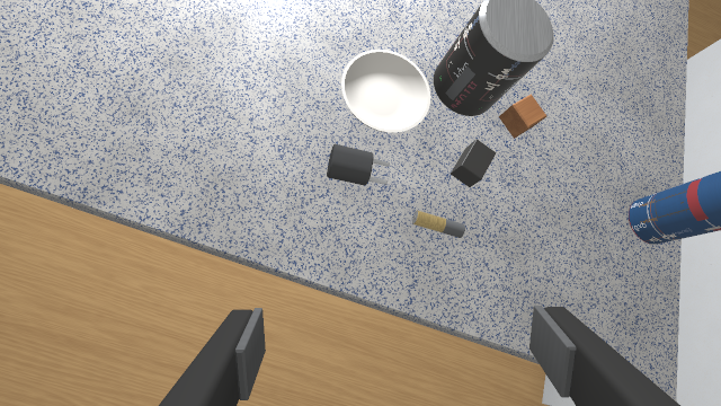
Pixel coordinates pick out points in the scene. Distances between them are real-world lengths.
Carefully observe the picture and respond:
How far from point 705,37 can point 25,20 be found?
1991 mm

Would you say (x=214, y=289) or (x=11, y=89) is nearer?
(x=11, y=89)

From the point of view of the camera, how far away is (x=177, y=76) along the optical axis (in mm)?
407

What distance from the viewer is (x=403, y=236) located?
1.365ft

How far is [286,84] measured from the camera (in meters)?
0.432

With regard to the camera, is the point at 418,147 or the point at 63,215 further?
the point at 63,215

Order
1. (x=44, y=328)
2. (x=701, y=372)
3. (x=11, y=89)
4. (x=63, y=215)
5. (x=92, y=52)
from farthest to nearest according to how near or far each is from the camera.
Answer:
(x=63, y=215) → (x=44, y=328) → (x=701, y=372) → (x=92, y=52) → (x=11, y=89)

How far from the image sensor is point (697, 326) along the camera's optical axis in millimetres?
736

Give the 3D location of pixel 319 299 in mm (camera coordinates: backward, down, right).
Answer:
(-975, 218, -93)

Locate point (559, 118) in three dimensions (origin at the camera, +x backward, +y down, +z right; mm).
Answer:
(-503, -98, 232)

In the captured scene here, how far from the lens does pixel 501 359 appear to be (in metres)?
1.038

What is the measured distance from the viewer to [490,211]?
1.465ft

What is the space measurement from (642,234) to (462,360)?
64.3 cm

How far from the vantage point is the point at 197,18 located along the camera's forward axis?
0.428m

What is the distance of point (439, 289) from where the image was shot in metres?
0.410

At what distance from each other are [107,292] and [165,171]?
641mm

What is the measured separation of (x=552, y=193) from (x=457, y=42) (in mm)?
193
